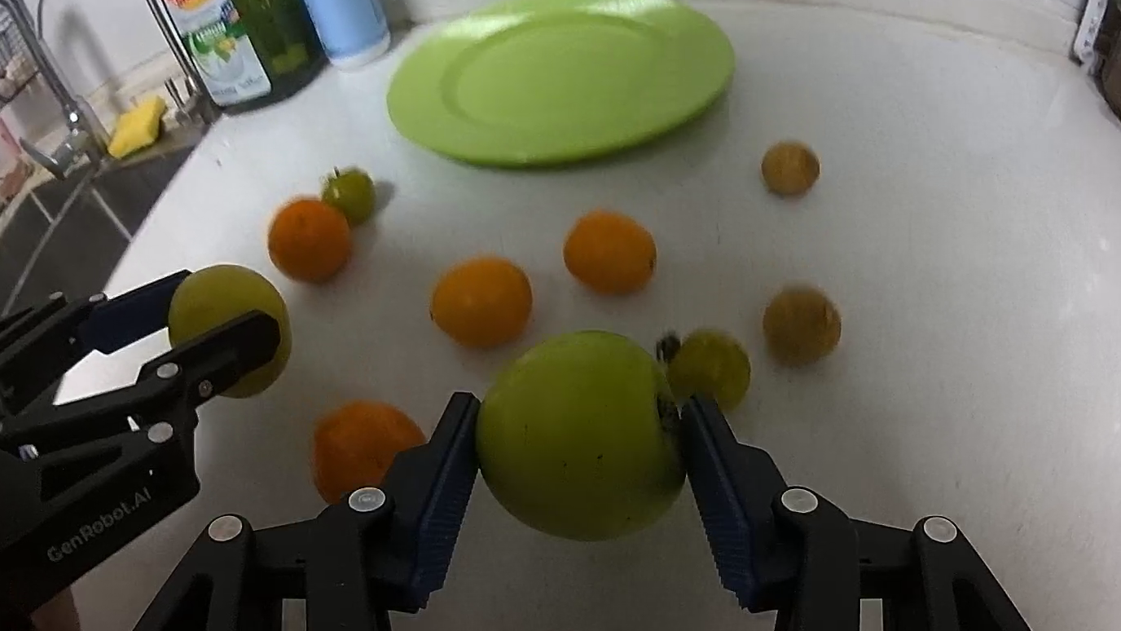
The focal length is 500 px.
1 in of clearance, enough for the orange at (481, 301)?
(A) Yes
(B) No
B
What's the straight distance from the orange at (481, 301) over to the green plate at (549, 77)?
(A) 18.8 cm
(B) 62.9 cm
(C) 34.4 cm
A
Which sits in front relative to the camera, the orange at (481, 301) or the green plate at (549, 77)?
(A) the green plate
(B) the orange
B
